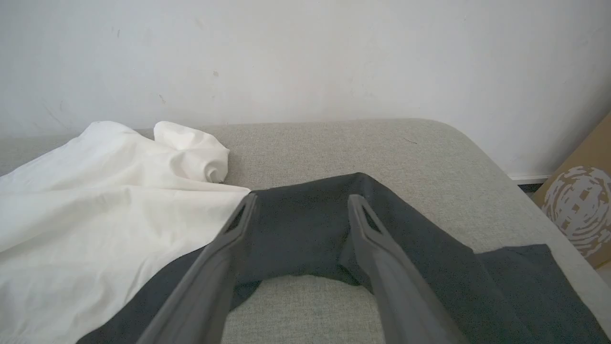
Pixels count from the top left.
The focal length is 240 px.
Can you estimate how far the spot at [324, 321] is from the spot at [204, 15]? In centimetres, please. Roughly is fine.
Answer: 46
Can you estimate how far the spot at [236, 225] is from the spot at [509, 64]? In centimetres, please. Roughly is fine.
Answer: 62
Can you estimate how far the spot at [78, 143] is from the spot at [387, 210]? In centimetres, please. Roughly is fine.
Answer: 45
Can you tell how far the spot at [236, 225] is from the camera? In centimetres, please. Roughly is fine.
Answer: 9
